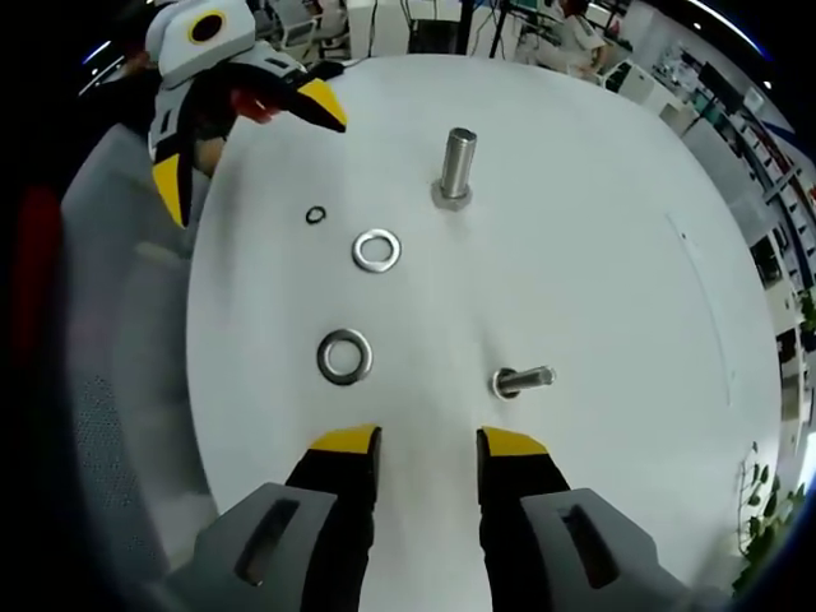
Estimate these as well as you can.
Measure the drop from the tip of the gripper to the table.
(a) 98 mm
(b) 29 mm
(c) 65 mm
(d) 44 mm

b

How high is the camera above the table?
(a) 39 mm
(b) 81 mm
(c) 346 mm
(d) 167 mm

d

